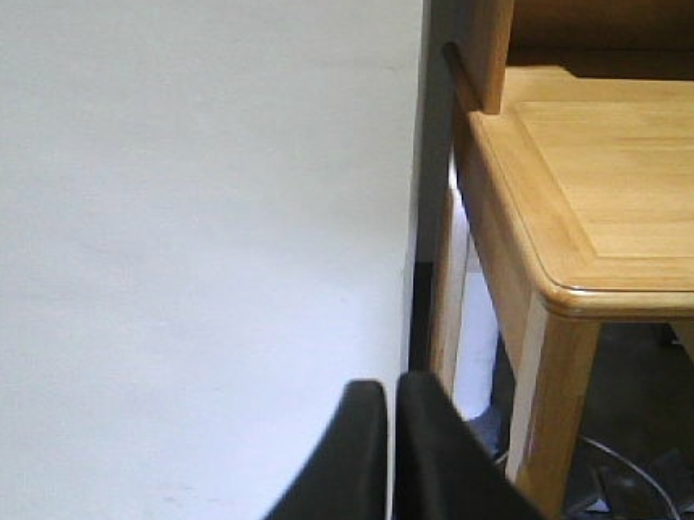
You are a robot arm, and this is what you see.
point [693, 344] observed depth: 61.2 cm
lens-to-point [118, 318] distance: 84.7 cm
point [657, 475] z distance from camera: 133.4 cm
more remote of point [129, 110] and point [481, 338]: Point [481, 338]
